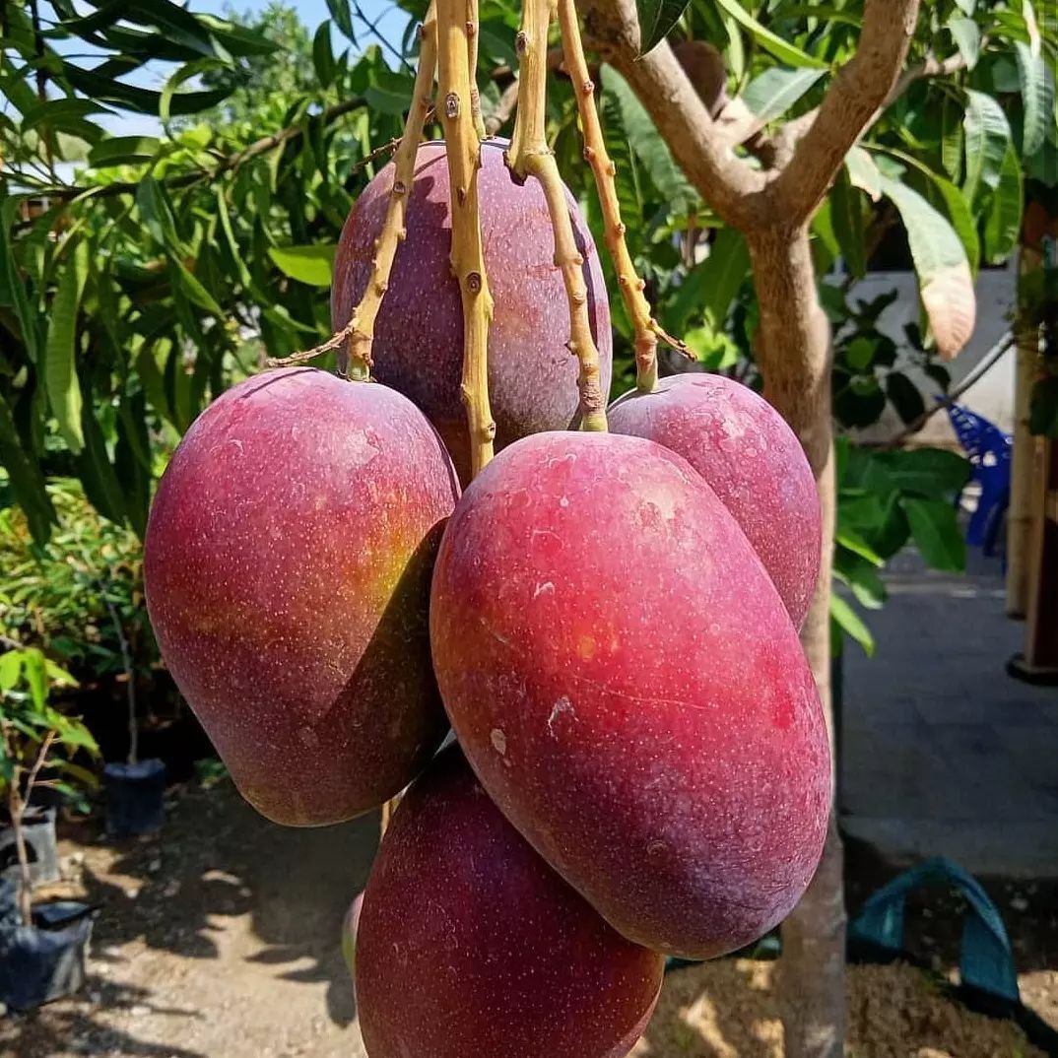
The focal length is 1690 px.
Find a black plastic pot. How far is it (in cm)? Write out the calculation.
Location: (134, 798)
Opposite edges: (129, 835), (140, 760)
Apparent span = √((140 - 129)² + (835 - 760)²) = 76 px
Real span ≈ 15.2 cm
Distance = focal length × real span / apparent span = 1690 × 15.2 / 76 = 338.0 cm
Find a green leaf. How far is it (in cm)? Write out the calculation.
Location: (66, 349)
Opposite edges: (68, 446), (81, 241)
Apparent span = √((81 - 68)² + (446 - 241)²) = 205 px
Real span ≈ 19.0 cm
Distance = focal length × real span / apparent span = 1690 × 19.0 / 205 = 156.6 cm
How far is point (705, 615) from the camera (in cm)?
108.9
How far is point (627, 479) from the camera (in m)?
1.098
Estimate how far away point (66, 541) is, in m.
3.295
